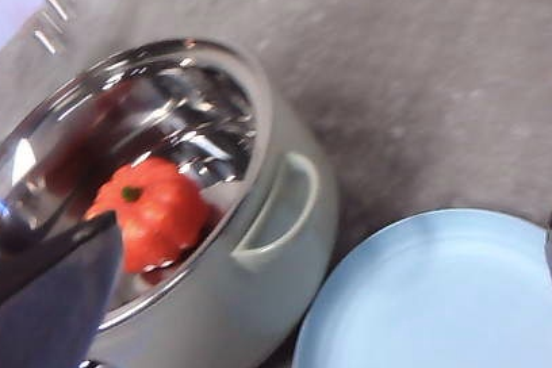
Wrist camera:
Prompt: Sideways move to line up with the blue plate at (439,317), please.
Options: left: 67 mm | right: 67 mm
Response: right: 67 mm

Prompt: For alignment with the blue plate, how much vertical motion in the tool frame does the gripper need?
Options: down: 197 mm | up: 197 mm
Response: down: 197 mm

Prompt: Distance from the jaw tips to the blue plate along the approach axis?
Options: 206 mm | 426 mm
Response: 206 mm

